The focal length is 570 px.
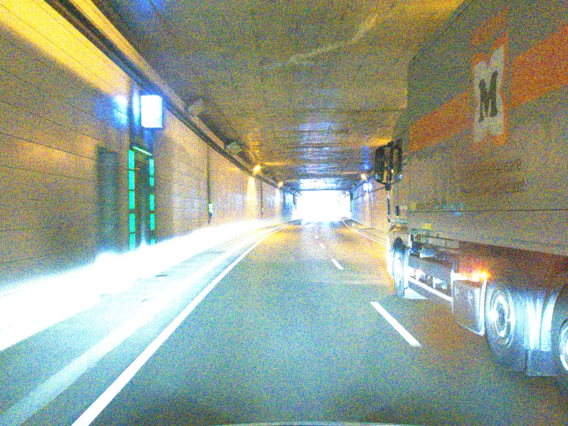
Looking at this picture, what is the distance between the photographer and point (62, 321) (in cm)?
693

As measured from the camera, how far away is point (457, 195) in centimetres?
715

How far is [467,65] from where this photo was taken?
686 centimetres

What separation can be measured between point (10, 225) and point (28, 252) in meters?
0.50

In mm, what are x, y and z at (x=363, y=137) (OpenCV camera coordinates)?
(3620, -3272, 26108)

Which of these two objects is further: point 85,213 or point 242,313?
point 242,313

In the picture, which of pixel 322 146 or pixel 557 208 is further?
pixel 322 146

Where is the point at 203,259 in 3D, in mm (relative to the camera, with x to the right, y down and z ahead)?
(-2245, 1236, 16045)

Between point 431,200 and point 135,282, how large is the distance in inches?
213

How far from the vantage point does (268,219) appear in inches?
2035

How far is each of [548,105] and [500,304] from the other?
7.05ft

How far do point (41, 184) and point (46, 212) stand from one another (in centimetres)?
32

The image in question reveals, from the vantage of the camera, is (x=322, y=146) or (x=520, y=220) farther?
(x=322, y=146)

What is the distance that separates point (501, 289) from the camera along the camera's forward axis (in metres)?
5.90

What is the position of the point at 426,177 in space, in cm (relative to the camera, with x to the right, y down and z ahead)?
(215, -51, 864)

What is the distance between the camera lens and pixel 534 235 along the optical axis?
501 cm

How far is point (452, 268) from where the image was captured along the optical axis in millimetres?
7609

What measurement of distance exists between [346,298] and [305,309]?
4.53 feet

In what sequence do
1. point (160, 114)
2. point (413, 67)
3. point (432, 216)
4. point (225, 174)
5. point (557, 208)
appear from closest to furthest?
point (557, 208) → point (432, 216) → point (413, 67) → point (160, 114) → point (225, 174)

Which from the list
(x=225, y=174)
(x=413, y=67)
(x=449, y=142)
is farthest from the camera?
(x=225, y=174)

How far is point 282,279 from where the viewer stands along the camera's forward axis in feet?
42.2

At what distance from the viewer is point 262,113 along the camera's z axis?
19.0m

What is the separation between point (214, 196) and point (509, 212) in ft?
56.3
